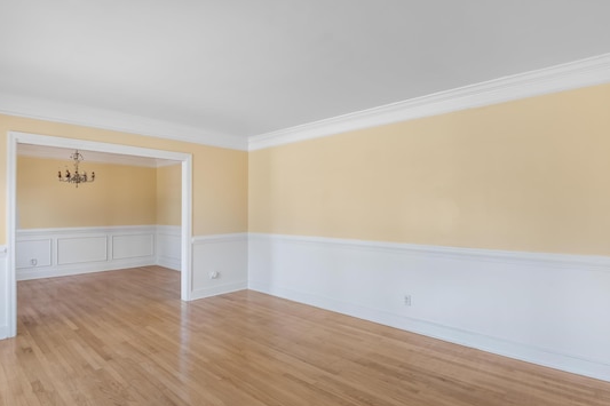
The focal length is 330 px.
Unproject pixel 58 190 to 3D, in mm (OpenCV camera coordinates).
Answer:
(-5089, -249, 7234)

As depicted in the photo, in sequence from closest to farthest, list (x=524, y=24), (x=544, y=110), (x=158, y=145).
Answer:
(x=524, y=24), (x=544, y=110), (x=158, y=145)

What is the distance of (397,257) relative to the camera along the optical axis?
3.86 meters

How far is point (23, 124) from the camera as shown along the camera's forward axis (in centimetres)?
390

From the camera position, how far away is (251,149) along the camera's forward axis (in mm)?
5919

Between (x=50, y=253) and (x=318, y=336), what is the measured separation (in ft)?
20.6

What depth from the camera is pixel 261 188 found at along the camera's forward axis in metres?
5.70

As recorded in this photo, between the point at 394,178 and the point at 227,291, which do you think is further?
the point at 227,291

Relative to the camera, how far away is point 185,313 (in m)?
4.47

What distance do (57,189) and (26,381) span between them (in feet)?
18.3

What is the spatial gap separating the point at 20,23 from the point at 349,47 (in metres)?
2.21

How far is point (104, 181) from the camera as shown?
780cm

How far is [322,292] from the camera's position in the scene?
4.69m

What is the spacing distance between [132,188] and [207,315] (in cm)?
505

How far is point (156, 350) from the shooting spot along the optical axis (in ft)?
10.8

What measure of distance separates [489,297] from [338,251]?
1.94 meters

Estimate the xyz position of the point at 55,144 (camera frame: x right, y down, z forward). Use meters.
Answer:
(-2.91, -0.68, 4.10)

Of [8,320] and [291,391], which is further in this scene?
[8,320]

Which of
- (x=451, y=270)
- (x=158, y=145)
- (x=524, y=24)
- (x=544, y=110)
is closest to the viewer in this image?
(x=524, y=24)

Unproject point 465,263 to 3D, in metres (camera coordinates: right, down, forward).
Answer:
(1.66, 0.63, 3.32)

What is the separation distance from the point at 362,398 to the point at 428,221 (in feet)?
6.53

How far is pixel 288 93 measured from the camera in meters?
3.57

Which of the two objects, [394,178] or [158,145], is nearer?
[394,178]
